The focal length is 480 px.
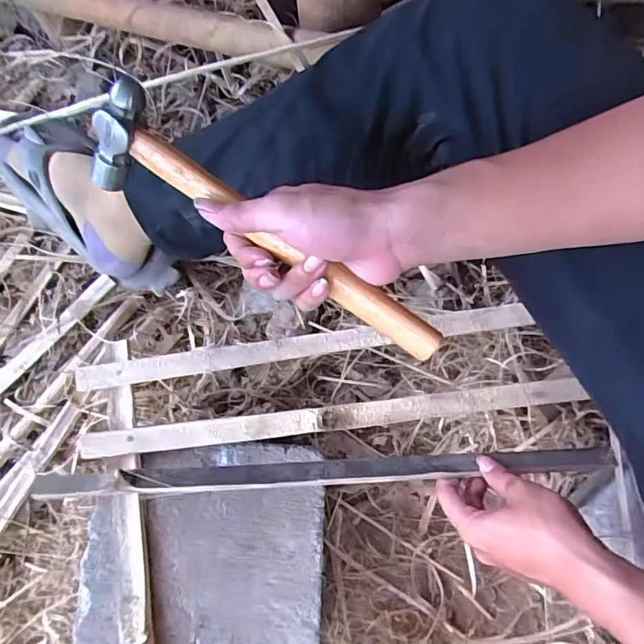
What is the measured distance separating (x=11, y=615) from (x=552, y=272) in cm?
58.3

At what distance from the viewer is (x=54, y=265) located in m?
0.60

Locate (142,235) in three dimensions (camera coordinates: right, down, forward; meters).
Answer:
(-0.199, -0.095, 0.529)

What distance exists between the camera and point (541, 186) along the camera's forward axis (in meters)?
0.28

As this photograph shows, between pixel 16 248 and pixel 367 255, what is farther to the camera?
pixel 16 248

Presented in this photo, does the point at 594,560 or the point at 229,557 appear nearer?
the point at 594,560

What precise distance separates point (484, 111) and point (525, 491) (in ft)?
0.95

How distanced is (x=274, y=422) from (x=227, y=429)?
43 mm

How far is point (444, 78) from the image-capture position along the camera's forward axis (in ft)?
1.16

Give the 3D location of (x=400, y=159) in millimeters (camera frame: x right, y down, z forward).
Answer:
(68, -140, 412)

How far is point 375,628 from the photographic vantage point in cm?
48.0

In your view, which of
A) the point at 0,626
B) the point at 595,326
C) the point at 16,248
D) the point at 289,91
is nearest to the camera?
the point at 595,326

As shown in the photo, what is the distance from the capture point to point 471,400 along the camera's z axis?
462 mm

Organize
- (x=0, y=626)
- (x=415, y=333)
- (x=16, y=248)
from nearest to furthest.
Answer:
(x=415, y=333) → (x=0, y=626) → (x=16, y=248)

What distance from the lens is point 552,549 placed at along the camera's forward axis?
0.33 m

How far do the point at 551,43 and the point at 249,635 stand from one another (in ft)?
1.72

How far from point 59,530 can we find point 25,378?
17.5cm

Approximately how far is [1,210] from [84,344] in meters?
0.23

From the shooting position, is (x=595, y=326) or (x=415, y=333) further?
(x=595, y=326)

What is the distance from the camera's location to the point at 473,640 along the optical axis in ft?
1.55

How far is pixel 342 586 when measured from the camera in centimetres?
49.5

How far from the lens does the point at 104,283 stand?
563 mm

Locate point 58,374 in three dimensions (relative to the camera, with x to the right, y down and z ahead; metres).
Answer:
(-0.295, 0.059, 0.537)
